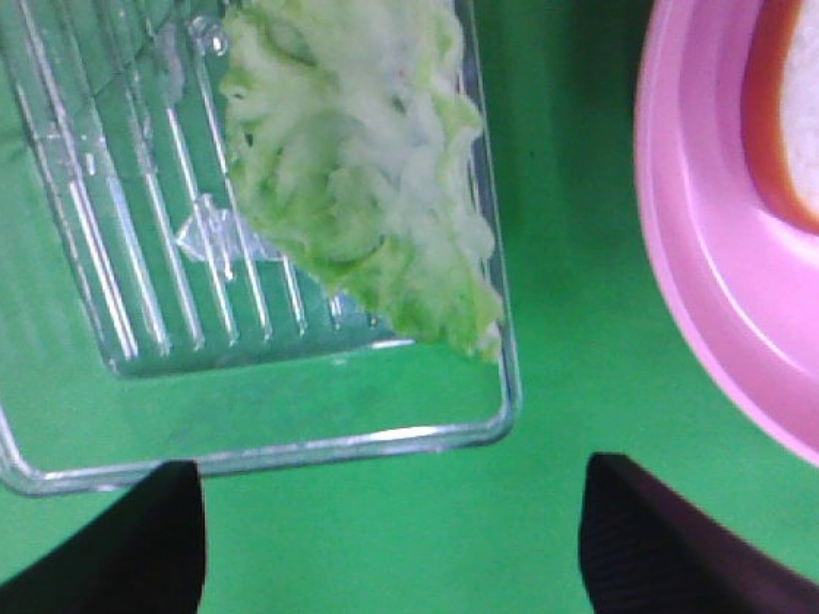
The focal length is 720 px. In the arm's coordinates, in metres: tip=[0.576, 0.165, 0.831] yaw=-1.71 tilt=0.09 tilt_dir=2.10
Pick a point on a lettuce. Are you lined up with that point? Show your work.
Lettuce: at (354, 130)
Spot straight below the gripper: (406, 300)
Offset right in the picture ≈ -0.015 m
Offset up in the picture ≈ 0.045 m
Picture right, in the arm's axes = (cos(yaw), sin(yaw)) = (cos(-1.71), sin(-1.71)) = (-0.139, -0.990)
Picture up, in the arm's axes = (-sin(yaw), cos(yaw)) = (0.990, -0.139)
Move = offset right × picture right + offset up × picture up = -0.015 × (-0.139, -0.990) + 0.045 × (0.990, -0.139) = (0.047, 0.009) m
Goal = tip + move = (0.576, 0.165) + (0.047, 0.009) = (0.623, 0.174) m
Length of the move = √(0.047² + 0.009²) = 0.048 m
Lined up (within 0.02 m)? 0.048 ≥ 0.02, so no
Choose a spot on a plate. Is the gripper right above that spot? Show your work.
Plate: at (761, 293)
Spot straight below the gripper: (406, 300)
Offset right in the picture ≈ 0.094 m
Offset up in the picture ≈ 0.008 m
Picture right, in the arm's axes = (cos(yaw), sin(yaw)) = (cos(-1.71), sin(-1.71)) = (-0.139, -0.990)
Picture up, in the arm's axes = (-sin(yaw), cos(yaw)) = (0.990, -0.139)
Move = offset right × picture right + offset up × picture up = 0.094 × (-0.139, -0.990) + 0.008 × (0.990, -0.139) = (-0.005, -0.094) m
Goal = tip + move = (0.576, 0.165) + (-0.005, -0.094) = (0.571, 0.071) m
Length of the move = √((-0.005)² + (-0.094)²) = 0.094 m
Lined up (within 0.02 m)? 0.094 ≥ 0.02, so no
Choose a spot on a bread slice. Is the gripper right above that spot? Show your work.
Bread slice: at (803, 66)
Spot straight below the gripper: (406, 300)
Offset right in the picture ≈ 0.087 m
Offset up in the picture ≈ 0.066 m
Picture right, in the arm's axes = (cos(yaw), sin(yaw)) = (cos(-1.71), sin(-1.71)) = (-0.139, -0.990)
Picture up, in the arm's axes = (-sin(yaw), cos(yaw)) = (0.990, -0.139)
Move = offset right × picture right + offset up × picture up = 0.087 × (-0.139, -0.990) + 0.066 × (0.990, -0.139) = (0.053, -0.095) m
Goal = tip + move = (0.576, 0.165) + (0.053, -0.095) = (0.629, 0.070) m
Length of the move = √(0.053² + (-0.095)²) = 0.109 m
Lined up (within 0.02 m)? 0.109 ≥ 0.02, so no
